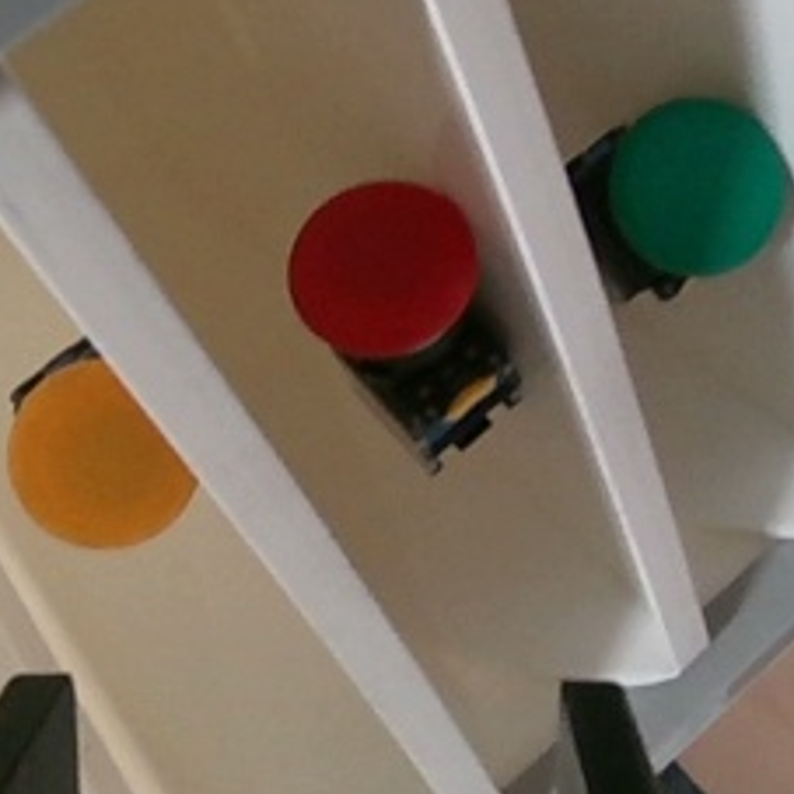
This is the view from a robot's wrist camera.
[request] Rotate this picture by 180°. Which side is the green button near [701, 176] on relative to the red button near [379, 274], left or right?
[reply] left
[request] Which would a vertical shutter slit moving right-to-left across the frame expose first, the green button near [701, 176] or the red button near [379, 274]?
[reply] the green button
